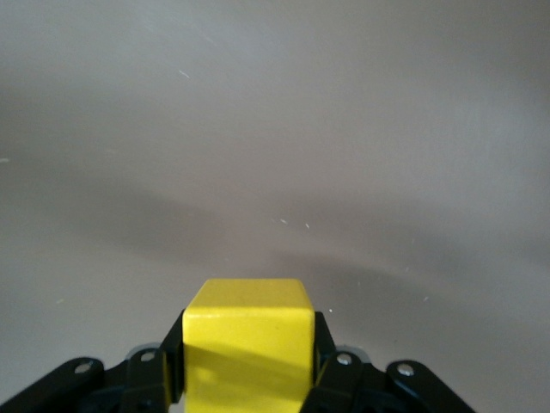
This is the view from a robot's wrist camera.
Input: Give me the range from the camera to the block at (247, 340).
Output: About 0.129 m.
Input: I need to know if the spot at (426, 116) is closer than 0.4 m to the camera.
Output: Yes.
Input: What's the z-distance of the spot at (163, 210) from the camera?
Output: About 0.308 m.
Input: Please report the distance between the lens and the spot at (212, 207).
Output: About 0.304 m.
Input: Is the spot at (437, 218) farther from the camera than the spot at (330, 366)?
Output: Yes.
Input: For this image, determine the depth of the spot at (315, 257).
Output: About 0.309 m.
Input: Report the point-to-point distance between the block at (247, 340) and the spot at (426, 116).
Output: About 0.233 m.
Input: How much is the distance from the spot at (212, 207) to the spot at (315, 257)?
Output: About 0.106 m.
